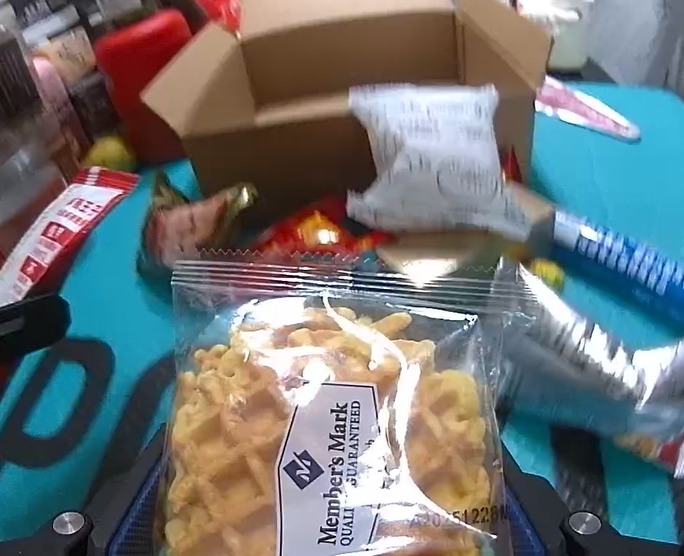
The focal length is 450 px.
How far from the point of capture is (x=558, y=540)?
2.59 inches

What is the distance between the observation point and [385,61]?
1.490 feet

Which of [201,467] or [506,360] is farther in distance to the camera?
[506,360]

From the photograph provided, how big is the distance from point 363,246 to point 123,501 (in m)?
0.176

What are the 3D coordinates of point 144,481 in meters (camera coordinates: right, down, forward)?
(-0.043, 0.043, 0.084)

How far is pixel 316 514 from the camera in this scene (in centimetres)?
7.9

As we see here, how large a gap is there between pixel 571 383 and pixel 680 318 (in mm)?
108

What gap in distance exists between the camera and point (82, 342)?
0.270 m

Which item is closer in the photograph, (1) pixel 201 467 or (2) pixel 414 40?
(1) pixel 201 467

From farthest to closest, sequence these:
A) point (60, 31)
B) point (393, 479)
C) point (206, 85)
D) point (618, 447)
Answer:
1. point (60, 31)
2. point (206, 85)
3. point (618, 447)
4. point (393, 479)

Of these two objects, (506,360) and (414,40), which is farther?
(414,40)

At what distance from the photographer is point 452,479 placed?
87 millimetres

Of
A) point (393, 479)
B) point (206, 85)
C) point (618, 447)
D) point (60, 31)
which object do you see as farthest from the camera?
point (60, 31)

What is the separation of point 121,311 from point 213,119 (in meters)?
0.166

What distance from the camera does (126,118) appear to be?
1.339ft

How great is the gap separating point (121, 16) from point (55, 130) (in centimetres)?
12.9

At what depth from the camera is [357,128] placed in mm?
262

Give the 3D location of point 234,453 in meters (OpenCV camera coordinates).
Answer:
(-0.023, 0.037, 0.090)

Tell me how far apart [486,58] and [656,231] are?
20.2 centimetres

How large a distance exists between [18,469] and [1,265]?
7.84 inches

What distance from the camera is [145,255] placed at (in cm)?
27.9

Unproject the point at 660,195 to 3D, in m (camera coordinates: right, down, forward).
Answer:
(0.252, -0.070, 0.291)

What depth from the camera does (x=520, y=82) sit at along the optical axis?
0.278m
